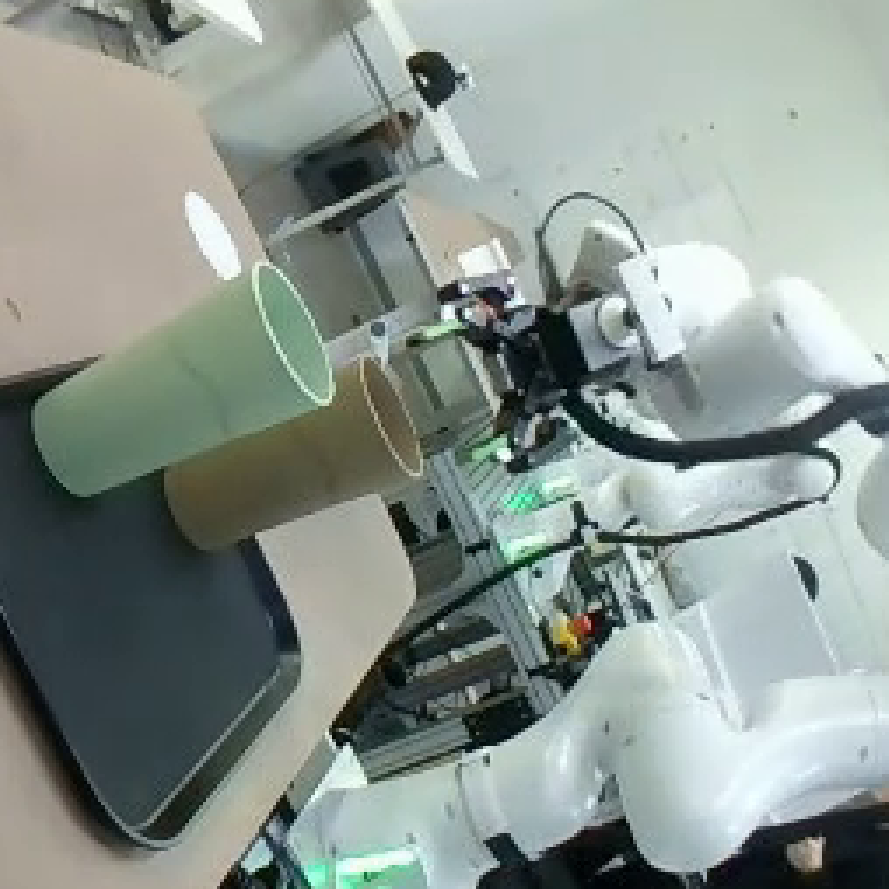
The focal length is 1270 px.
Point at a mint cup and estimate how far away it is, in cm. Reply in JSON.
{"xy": [225, 372], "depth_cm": 64.8}
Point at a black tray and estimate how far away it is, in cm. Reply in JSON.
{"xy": [155, 645], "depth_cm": 74.8}
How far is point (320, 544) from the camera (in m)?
1.08
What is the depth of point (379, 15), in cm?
353.7
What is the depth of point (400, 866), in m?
1.15
